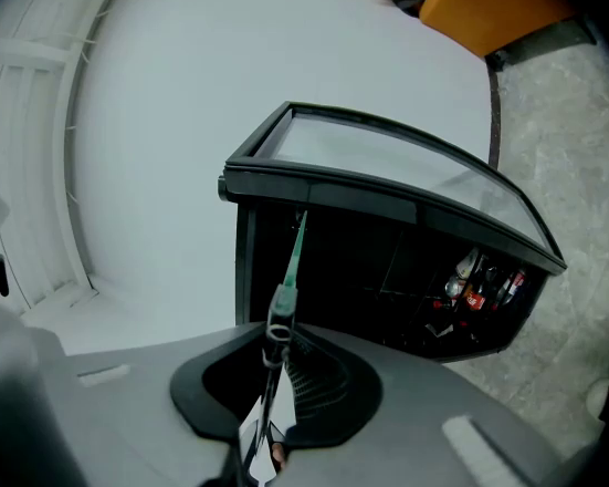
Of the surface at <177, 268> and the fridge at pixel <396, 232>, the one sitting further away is the surface at <177, 268>.
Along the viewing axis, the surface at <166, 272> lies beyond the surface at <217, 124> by 24.8 centimeters.
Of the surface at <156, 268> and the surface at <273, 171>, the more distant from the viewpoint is the surface at <156, 268>.
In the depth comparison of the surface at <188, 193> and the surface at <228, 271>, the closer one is the surface at <188, 193>.
